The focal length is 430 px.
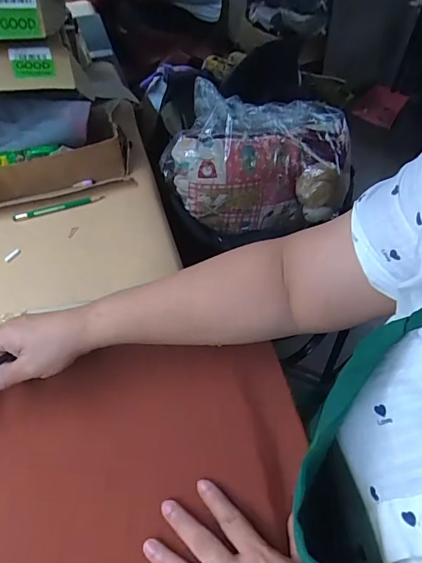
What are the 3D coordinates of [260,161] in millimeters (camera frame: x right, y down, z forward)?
(69, -166, 594)

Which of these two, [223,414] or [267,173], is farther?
[267,173]

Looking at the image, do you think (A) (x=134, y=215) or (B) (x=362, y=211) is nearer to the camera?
(B) (x=362, y=211)

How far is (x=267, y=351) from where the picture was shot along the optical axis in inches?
15.98

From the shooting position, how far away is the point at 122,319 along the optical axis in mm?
374

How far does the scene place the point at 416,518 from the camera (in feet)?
0.679

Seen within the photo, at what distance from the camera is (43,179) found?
1.852 ft

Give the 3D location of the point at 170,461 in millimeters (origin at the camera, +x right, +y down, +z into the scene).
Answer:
(-35, 153, 366)

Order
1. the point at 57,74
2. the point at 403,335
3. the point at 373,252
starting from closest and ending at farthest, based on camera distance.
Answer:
the point at 403,335, the point at 373,252, the point at 57,74

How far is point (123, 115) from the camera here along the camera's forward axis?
0.709 meters

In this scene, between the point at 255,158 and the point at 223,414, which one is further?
the point at 255,158

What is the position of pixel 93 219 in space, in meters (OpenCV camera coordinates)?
(-0.158, -0.083, 0.579)

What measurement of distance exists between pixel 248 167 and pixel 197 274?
0.885 feet

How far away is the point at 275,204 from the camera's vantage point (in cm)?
64.6

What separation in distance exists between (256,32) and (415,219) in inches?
92.03

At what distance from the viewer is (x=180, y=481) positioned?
1.182ft

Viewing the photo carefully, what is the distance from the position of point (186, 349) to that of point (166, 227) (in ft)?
0.848

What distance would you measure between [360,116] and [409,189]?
80.32 inches

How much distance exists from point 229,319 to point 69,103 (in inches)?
14.94

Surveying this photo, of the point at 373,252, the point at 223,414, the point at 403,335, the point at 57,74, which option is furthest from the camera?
the point at 57,74

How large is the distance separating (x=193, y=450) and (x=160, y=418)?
40mm

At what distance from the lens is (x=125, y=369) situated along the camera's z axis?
384 mm

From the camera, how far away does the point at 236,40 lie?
8.475ft
